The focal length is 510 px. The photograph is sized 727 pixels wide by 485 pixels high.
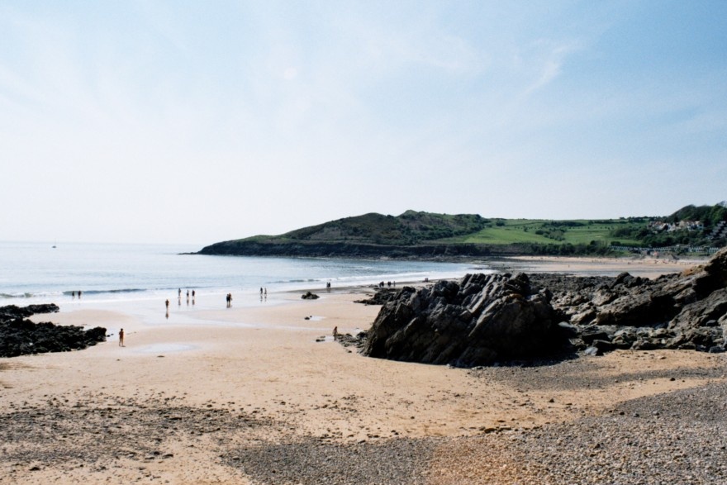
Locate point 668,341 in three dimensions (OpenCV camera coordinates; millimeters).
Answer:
(13577, 4427, 22747)

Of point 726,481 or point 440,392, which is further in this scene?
point 440,392

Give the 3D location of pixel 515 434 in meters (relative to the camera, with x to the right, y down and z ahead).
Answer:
(3.77, 4.75, 12.70)

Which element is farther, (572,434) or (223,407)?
(223,407)

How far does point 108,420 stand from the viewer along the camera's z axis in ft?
49.8

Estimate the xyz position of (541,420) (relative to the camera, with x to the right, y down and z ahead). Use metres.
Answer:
(4.83, 4.85, 13.91)

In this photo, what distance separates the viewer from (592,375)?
1901 cm

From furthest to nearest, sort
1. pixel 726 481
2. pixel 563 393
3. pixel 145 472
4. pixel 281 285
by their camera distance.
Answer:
pixel 281 285 → pixel 563 393 → pixel 145 472 → pixel 726 481

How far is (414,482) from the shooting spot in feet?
34.4

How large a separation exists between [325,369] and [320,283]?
51.5 metres

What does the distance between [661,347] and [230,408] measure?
60.1ft

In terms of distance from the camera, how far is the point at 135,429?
47.2 ft

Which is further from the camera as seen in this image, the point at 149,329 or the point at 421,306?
the point at 149,329

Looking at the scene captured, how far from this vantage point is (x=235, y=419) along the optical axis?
15222mm

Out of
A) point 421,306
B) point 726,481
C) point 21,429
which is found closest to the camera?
point 726,481

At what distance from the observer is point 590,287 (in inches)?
2099

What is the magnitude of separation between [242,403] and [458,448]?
7827 mm

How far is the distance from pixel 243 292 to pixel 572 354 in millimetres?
44594

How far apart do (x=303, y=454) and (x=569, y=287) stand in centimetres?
5050

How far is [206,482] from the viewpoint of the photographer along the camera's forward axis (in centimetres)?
1096

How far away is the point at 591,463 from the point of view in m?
10.5

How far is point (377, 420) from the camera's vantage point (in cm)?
1485

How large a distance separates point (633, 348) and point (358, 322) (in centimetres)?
1923
